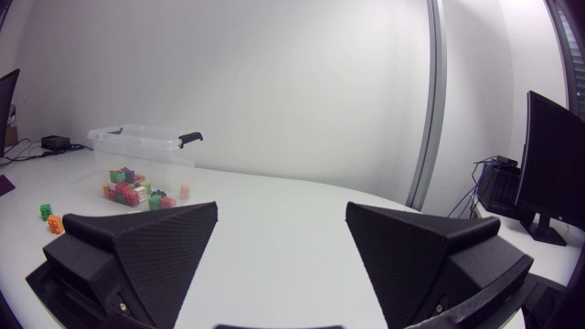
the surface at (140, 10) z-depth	0.620 metres
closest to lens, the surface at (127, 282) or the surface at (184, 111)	the surface at (127, 282)
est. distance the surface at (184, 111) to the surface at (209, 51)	0.256 metres
